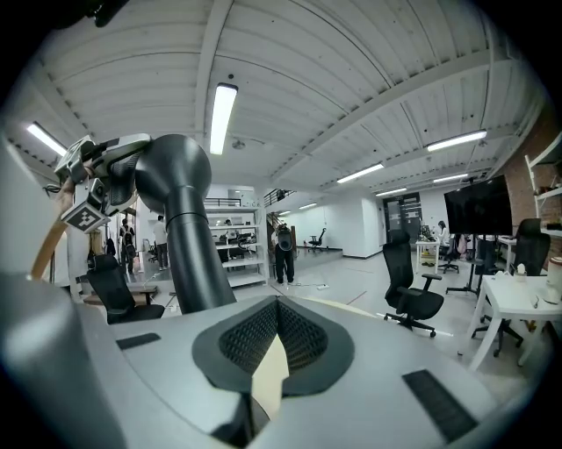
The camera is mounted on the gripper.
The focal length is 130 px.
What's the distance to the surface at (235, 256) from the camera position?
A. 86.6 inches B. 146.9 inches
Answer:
B
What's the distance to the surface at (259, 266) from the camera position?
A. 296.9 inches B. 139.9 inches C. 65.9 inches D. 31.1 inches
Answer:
B
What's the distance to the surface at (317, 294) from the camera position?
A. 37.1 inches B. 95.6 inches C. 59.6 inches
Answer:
B
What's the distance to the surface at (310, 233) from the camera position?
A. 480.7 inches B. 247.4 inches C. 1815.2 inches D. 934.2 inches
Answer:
B
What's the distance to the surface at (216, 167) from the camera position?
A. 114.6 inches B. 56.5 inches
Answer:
A
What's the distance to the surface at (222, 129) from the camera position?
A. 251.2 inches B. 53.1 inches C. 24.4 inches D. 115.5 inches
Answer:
B
